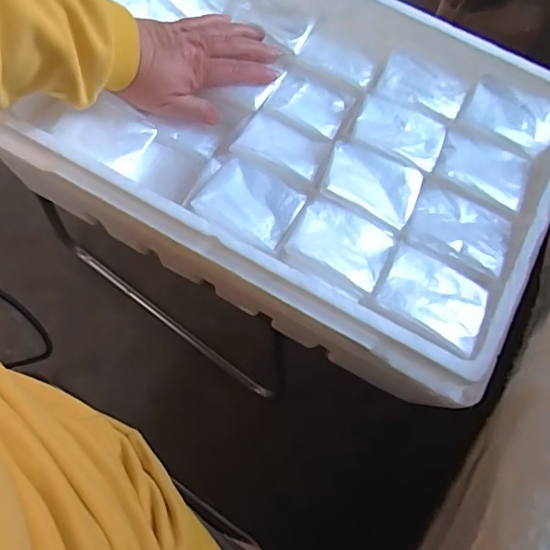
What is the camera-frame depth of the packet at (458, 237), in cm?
43.0
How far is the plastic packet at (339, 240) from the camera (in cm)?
41.4
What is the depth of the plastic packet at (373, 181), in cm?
43.9
